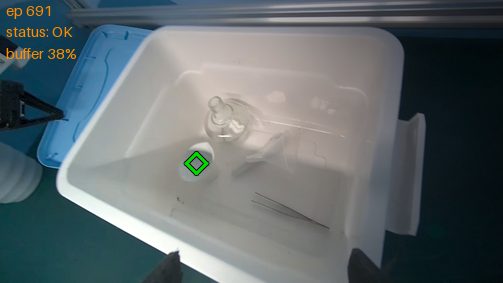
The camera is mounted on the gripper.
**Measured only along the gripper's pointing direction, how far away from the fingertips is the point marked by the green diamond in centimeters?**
22.2 centimeters

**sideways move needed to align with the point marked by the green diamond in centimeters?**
left: 9.6 centimeters

